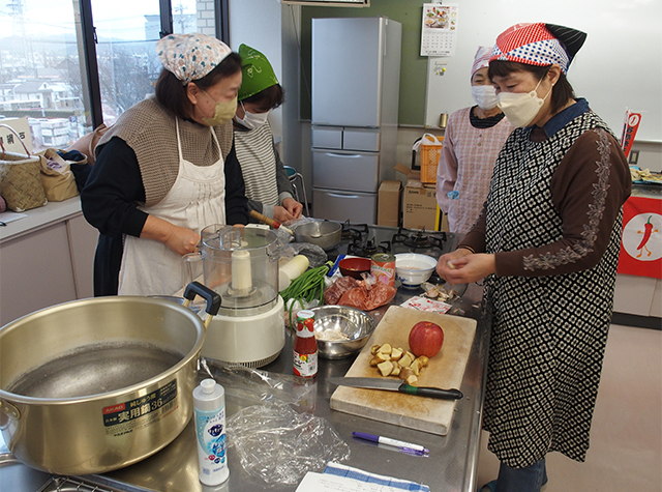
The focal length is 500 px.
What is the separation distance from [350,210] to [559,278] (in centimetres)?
357

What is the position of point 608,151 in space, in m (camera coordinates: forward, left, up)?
(1.24, -0.69, 0.24)

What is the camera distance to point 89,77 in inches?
133

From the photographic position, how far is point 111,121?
12.1 feet

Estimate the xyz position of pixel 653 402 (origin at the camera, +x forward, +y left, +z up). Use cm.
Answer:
(271, -176, -85)

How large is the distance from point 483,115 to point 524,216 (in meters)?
1.41

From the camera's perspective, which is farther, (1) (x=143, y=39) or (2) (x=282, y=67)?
(2) (x=282, y=67)

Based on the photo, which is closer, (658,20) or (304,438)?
(304,438)

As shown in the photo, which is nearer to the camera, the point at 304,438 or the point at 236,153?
the point at 304,438

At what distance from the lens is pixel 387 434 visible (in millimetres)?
963

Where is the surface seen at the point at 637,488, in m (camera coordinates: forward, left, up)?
(2.12, -1.31, -1.04)

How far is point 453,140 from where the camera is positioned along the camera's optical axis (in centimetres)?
272

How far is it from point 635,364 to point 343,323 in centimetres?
259

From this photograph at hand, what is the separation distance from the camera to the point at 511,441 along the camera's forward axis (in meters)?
1.52

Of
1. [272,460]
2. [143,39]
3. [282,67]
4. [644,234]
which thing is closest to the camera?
[272,460]

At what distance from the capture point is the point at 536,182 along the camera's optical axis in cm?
135

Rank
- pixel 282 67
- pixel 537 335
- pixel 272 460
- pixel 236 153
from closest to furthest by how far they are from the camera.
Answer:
pixel 272 460, pixel 537 335, pixel 236 153, pixel 282 67

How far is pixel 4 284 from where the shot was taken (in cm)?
236

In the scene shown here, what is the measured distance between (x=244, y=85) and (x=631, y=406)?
8.45 feet

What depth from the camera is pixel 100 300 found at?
991mm

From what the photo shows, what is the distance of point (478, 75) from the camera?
2.51 meters

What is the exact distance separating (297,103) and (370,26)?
48.7 inches

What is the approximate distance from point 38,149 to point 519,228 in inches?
120
